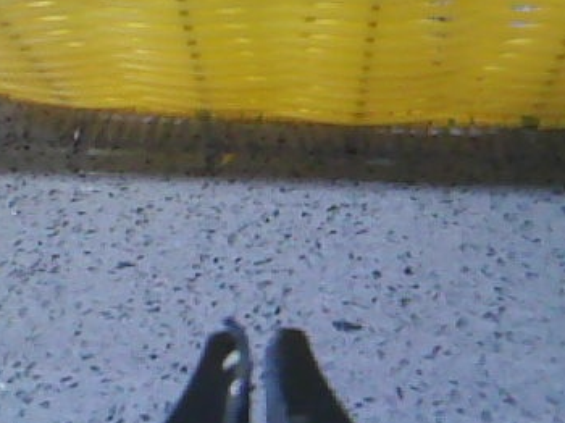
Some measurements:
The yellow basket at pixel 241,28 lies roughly 4in from the fingertips.
